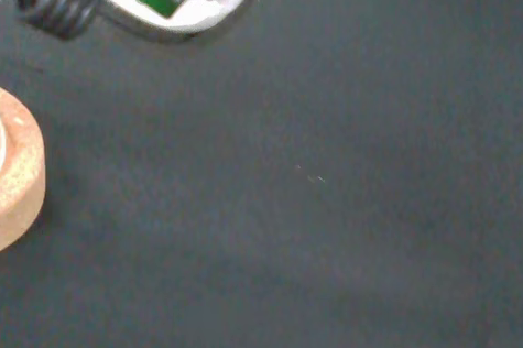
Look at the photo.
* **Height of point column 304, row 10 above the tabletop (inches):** 0.0
